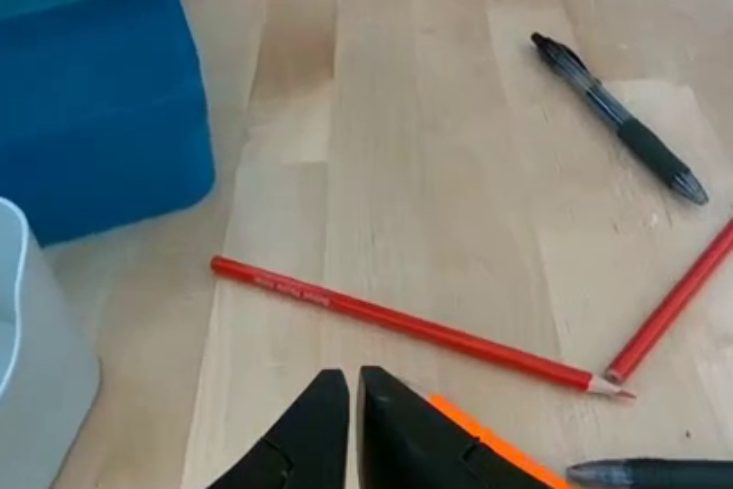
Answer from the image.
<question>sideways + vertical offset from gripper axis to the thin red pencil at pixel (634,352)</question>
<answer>Right by 4.5in, down by 1.5in</answer>
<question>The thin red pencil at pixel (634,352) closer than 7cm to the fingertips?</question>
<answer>No</answer>
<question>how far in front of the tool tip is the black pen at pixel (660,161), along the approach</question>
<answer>6.8in</answer>
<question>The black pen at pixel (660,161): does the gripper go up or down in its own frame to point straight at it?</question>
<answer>Up</answer>
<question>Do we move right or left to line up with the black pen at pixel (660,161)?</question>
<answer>Right</answer>
